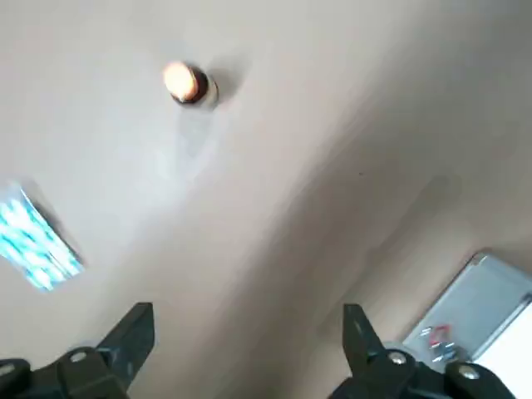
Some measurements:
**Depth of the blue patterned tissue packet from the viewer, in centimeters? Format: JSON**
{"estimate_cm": 46.2}

